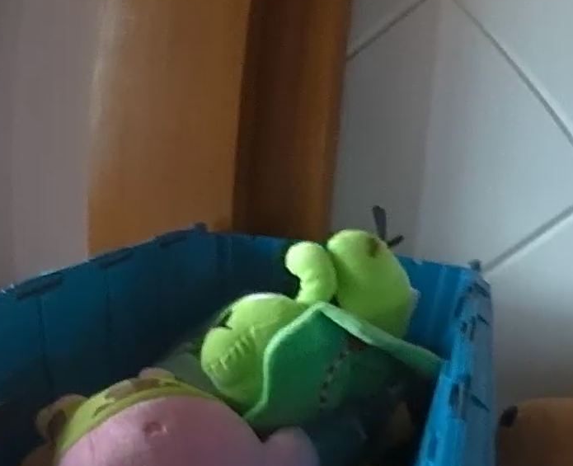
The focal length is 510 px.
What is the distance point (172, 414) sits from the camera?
0.964ft

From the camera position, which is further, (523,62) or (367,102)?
(367,102)

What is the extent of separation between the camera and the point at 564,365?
28.71 inches

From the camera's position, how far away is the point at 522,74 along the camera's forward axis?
2.336 feet

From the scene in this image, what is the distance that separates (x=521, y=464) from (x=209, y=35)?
2.491 ft

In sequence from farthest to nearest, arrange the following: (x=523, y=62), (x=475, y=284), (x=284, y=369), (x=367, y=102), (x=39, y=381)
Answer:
1. (x=367, y=102)
2. (x=523, y=62)
3. (x=475, y=284)
4. (x=39, y=381)
5. (x=284, y=369)

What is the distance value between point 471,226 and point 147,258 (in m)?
0.49

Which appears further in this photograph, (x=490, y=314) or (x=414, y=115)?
(x=414, y=115)

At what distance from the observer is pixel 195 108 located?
2.503ft

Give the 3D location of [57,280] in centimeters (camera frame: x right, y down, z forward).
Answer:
(-22.9, 3.7, 46.9)

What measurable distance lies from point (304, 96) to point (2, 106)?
3.085 ft

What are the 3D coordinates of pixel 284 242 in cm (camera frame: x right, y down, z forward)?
(-0.4, 1.3, 71.8)

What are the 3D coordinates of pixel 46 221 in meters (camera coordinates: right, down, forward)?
(-0.602, -0.054, 1.181)

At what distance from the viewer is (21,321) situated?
0.42 meters

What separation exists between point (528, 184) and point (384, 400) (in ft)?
1.51

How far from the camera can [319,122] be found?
741 mm

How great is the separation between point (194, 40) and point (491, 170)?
19.89 inches

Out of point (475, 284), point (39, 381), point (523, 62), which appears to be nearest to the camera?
point (39, 381)

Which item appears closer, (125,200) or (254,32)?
(254,32)

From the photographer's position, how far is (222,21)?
72.6cm

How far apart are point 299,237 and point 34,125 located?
0.83 m

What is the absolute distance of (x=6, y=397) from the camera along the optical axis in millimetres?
392

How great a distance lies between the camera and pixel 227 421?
31.4cm
